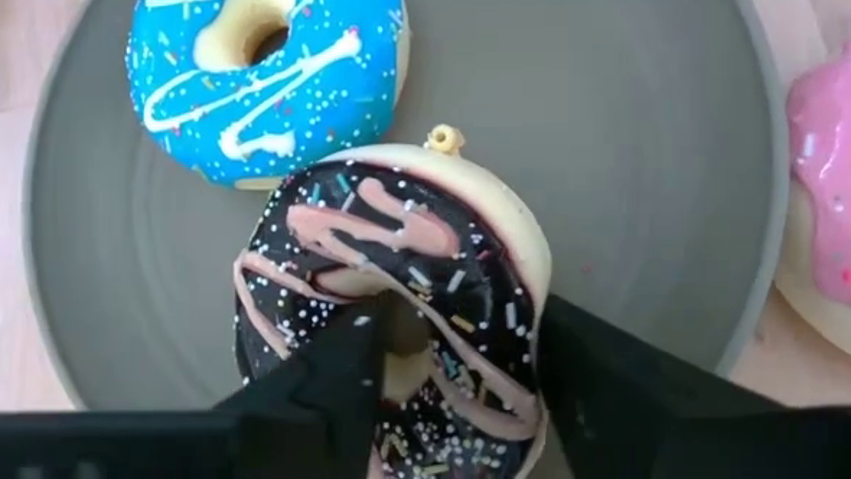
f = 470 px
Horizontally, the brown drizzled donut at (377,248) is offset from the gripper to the left.
